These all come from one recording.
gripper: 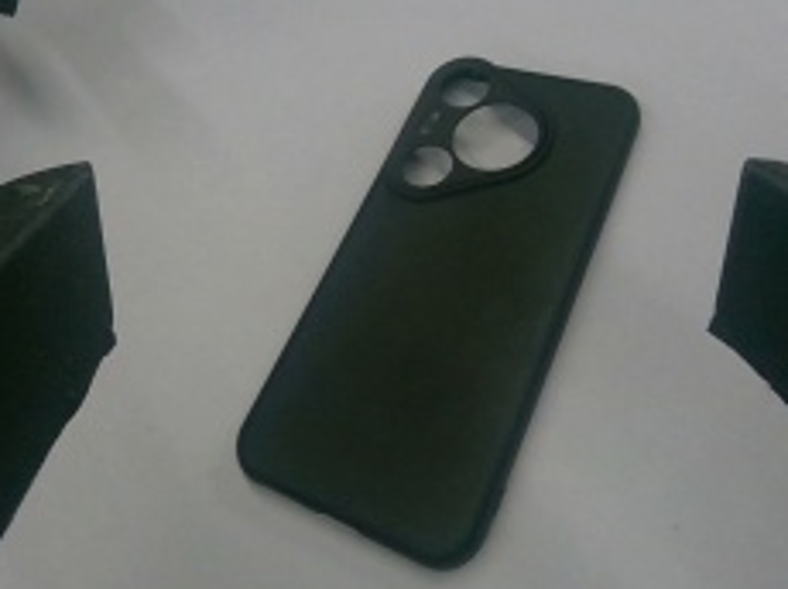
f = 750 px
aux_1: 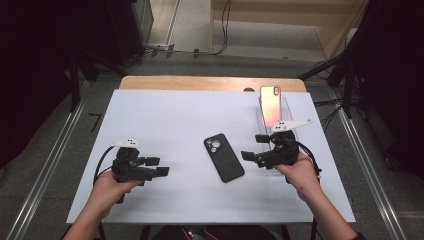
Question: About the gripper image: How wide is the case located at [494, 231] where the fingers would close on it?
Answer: Around 7.7 centimetres

